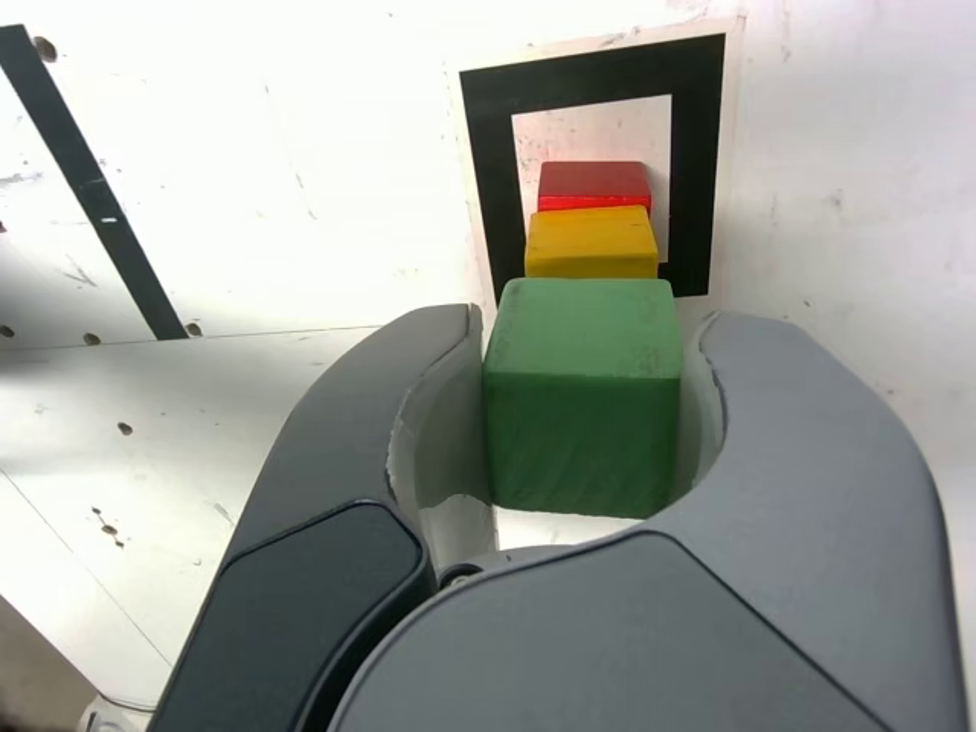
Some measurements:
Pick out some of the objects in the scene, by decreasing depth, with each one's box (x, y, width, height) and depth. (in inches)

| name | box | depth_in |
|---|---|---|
| red block | [538, 162, 115, 53] | 8.7 |
| yellow block | [525, 206, 134, 73] | 7.4 |

